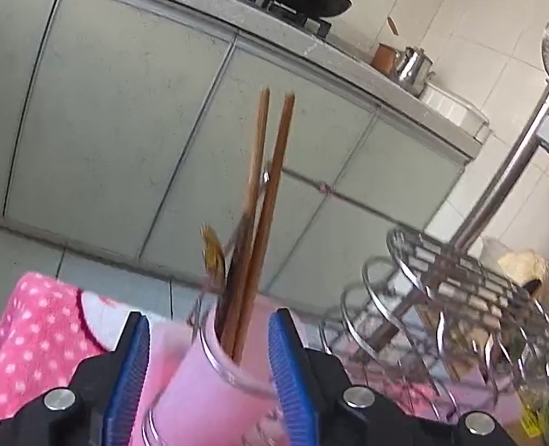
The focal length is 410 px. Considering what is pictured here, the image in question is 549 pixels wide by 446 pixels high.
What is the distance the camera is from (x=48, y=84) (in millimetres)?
774

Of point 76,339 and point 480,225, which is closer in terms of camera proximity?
point 76,339

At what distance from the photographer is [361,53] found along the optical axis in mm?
1454

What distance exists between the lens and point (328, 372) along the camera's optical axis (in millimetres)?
92

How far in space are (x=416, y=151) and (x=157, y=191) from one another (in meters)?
0.711

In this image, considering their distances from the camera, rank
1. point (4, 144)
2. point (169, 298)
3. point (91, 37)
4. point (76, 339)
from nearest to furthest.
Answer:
point (76, 339) < point (91, 37) < point (4, 144) < point (169, 298)

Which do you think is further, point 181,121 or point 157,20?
point 181,121

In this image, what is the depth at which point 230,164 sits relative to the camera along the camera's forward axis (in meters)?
0.997

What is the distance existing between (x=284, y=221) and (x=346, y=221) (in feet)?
0.613

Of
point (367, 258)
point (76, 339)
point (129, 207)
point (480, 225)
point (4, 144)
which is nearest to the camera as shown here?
point (76, 339)

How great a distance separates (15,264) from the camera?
0.912m

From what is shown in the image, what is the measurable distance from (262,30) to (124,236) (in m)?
0.640

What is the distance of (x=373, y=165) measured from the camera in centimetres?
108.6

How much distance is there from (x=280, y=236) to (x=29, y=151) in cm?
71.0

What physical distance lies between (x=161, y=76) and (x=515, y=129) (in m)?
0.973

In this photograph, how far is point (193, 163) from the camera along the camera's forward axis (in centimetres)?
97.4

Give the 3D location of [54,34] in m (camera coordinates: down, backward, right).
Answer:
(-0.409, -0.716, -0.457)

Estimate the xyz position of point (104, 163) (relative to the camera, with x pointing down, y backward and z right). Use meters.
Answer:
(-0.145, -0.915, -0.404)

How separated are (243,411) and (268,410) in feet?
0.057

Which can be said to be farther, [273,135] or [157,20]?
[273,135]

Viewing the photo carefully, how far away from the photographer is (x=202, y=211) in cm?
105.6

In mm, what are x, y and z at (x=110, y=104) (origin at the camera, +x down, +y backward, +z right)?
(-269, -839, -361)

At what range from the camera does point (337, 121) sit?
99.0cm
